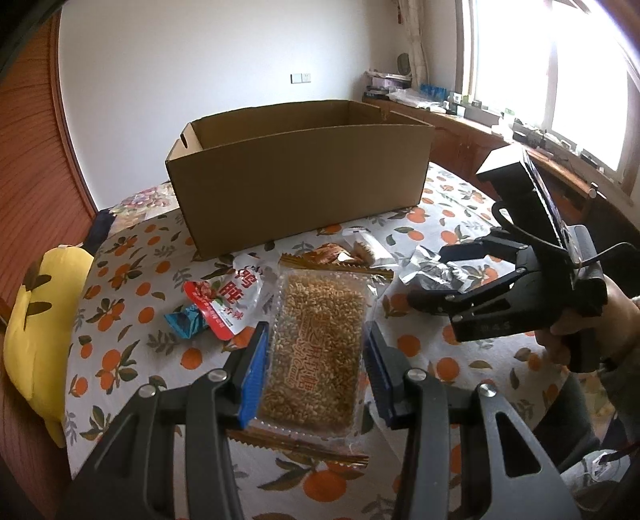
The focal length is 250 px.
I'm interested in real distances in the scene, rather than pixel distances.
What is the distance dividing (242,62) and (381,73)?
1.143m

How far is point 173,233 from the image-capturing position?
0.299 meters

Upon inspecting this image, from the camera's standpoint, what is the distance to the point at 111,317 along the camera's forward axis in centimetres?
19.5

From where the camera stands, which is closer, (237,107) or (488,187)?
(488,187)

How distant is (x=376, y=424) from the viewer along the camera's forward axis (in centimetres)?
13.8

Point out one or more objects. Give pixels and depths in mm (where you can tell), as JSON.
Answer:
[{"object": "open cardboard box", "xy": [300, 176], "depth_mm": 233}, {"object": "yellow plush", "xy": [35, 332]}, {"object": "red-and-white pouch", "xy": [227, 300], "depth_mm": 206}, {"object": "teal wrapper", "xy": [185, 324], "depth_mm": 180}]

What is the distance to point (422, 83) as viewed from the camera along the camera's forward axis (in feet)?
4.913

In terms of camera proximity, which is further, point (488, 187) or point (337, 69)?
point (337, 69)

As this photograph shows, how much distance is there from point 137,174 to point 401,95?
2168 millimetres

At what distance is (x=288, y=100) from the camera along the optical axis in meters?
1.666

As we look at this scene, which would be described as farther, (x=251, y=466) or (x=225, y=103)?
(x=225, y=103)

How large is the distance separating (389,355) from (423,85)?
222.9cm

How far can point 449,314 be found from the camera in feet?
0.527

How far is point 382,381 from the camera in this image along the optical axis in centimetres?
7.7

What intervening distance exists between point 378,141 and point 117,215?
1.097 meters

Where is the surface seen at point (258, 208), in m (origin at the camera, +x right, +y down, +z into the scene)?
(-0.061, -0.057, 0.240)

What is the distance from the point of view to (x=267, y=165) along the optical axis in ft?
0.690

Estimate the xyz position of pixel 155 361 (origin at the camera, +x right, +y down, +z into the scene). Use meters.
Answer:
(-0.141, 0.083, 0.167)
